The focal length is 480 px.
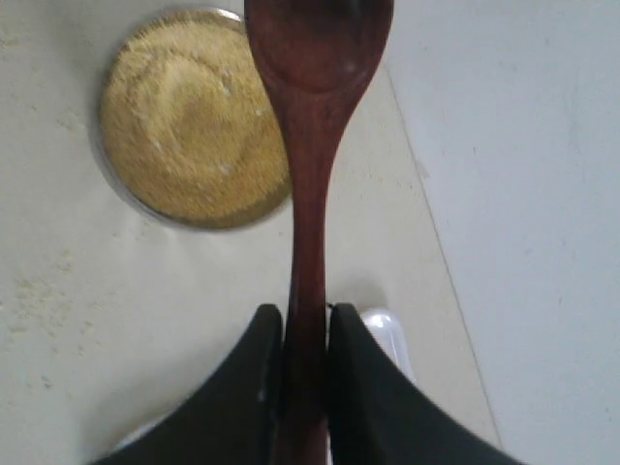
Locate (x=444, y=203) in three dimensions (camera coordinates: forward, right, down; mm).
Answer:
(461, 132, -7)

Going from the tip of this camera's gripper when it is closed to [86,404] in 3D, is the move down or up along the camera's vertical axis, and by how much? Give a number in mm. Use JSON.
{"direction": "down", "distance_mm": 84}

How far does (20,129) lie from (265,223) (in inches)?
6.67

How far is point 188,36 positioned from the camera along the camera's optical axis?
28.7 centimetres

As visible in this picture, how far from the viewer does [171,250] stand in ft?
1.066

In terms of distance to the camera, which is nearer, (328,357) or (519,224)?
(328,357)

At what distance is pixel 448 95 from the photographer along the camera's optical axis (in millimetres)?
413

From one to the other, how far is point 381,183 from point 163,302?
0.718 feet

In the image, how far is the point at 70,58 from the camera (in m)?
0.295

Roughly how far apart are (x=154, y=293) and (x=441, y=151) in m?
0.278

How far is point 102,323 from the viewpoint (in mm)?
298

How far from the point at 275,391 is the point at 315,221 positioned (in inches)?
1.43

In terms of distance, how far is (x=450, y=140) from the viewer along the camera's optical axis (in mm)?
428

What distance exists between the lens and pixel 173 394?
12.58 inches

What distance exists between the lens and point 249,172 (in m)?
0.313

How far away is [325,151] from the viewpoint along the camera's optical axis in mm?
110

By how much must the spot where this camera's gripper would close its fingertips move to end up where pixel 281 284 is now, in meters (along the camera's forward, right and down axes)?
(0.251, -0.020, 0.025)

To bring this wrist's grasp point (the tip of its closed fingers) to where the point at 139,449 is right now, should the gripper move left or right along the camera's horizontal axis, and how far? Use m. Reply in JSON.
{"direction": "left", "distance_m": 0.021}

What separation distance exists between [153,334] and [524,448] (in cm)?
41.3

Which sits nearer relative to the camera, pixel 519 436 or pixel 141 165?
pixel 141 165

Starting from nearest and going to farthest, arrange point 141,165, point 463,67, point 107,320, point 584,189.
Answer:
point 141,165 → point 107,320 → point 584,189 → point 463,67

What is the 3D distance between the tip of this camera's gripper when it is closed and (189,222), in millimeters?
173

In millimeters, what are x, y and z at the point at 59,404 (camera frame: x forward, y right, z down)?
(282, -145, 113)

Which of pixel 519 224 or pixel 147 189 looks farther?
pixel 519 224

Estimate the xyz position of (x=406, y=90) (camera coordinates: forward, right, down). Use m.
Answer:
(0.447, 0.092, -0.113)

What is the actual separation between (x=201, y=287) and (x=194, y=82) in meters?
0.138

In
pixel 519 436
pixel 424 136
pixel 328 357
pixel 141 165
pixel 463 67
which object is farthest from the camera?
pixel 519 436
